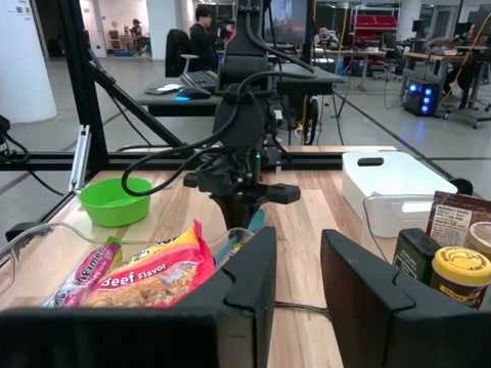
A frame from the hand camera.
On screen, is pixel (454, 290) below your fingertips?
Yes

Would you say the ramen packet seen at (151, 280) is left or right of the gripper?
Left

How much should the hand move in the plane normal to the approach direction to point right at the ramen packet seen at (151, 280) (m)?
Left by 0.106 m, down by 0.110 m

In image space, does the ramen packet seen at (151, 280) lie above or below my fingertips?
Below

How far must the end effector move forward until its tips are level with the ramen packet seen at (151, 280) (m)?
0.128 m

